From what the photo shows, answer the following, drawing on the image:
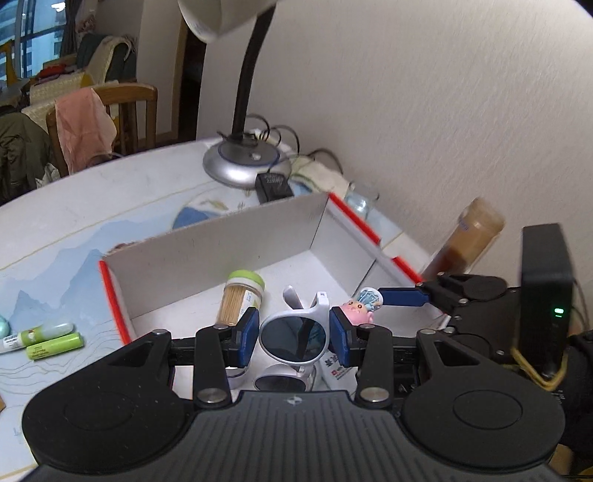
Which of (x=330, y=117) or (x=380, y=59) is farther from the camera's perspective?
(x=330, y=117)

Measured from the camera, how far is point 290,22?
555 millimetres

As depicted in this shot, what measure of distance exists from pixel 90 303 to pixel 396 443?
35.9cm

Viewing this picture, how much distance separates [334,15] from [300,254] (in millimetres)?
558

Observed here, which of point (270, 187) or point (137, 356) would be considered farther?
point (270, 187)

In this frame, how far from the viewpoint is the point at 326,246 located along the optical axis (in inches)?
15.34

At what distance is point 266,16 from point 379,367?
0.48 m

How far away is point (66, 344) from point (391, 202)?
0.64 metres

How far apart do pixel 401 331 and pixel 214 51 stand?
3.430ft

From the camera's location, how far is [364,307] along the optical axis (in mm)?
244

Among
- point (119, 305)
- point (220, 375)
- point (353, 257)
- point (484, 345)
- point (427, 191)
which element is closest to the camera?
point (220, 375)

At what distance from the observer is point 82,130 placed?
2.381 ft

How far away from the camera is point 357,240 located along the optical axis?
0.34m

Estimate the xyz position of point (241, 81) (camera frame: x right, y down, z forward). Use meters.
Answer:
(-0.098, -0.316, 0.454)

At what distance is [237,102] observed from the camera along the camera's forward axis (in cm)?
48.9

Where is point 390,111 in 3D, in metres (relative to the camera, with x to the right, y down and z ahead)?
(0.203, -0.283, 0.505)

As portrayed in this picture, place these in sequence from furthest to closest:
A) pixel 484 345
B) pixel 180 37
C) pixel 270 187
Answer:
pixel 180 37, pixel 270 187, pixel 484 345

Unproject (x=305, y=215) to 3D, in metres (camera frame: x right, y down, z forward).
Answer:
(0.015, -0.040, 0.356)

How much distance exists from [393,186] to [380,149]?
8.5 centimetres

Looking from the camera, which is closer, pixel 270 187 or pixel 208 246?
pixel 208 246

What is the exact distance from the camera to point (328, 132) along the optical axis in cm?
63.7

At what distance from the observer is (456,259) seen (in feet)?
1.14

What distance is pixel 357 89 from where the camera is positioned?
53.4cm
